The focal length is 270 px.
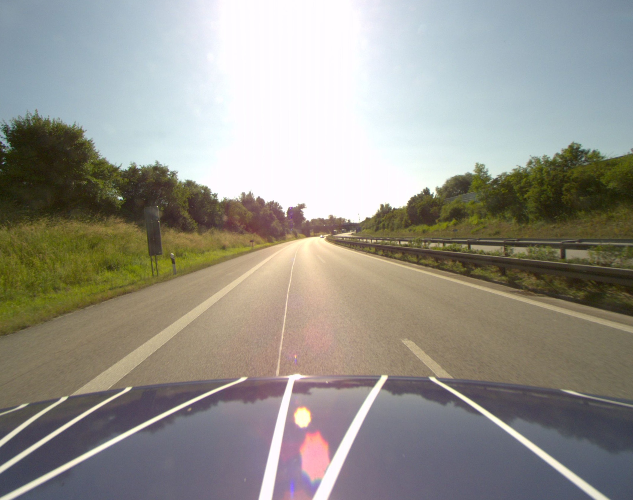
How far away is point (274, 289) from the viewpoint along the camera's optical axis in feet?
28.2

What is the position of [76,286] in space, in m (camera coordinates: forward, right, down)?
(9.74, -9.33, 1.40)

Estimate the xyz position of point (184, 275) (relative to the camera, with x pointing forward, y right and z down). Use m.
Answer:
(11.84, -6.02, 1.15)

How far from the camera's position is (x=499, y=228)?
33786 millimetres

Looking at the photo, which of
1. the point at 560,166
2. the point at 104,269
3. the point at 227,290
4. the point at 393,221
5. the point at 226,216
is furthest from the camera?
the point at 393,221

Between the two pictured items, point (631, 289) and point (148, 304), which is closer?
point (631, 289)

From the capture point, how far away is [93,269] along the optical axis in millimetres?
11265

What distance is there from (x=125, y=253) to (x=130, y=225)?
6930 millimetres

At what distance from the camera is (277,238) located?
77037 millimetres

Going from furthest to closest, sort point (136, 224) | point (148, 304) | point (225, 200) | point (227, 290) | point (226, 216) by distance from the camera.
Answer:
point (225, 200)
point (226, 216)
point (136, 224)
point (227, 290)
point (148, 304)

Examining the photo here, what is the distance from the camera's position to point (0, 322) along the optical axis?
541cm

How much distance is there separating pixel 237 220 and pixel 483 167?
4113cm

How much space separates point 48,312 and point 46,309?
1682 millimetres

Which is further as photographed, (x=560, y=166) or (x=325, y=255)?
(x=560, y=166)

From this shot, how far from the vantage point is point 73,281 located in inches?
388

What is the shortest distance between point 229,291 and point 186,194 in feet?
74.5

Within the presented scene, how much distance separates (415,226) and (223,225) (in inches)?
1641

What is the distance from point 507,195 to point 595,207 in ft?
32.3

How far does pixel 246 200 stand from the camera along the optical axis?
71.0 m

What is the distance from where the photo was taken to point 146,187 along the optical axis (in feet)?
83.0

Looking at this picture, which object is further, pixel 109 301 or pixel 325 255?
pixel 325 255

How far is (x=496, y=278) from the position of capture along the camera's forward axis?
945 centimetres

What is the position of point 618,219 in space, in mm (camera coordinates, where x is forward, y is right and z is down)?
(22730, 22548, -2327)
